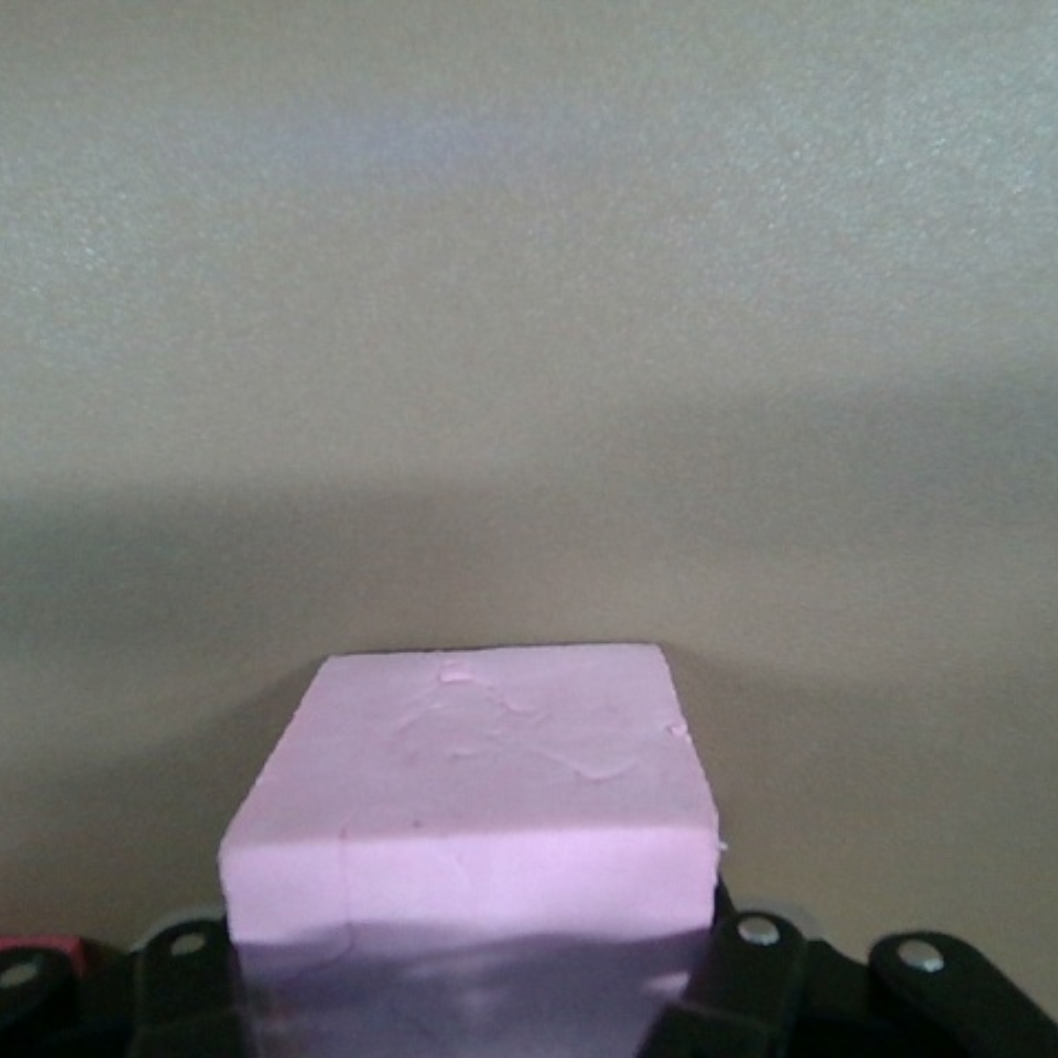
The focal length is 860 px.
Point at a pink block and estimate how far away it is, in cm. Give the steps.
Position in the image: (470, 849)
Edges: (221, 851), (717, 851)
Span in pixels = 717 - 221 = 496 px
Real span: about 6.2 cm
Distance = focal length * real span / span in pixels = 860 * 6.2 / 496 = 10.8 cm
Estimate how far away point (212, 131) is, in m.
0.15
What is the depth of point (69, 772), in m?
0.17
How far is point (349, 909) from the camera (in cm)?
10.6
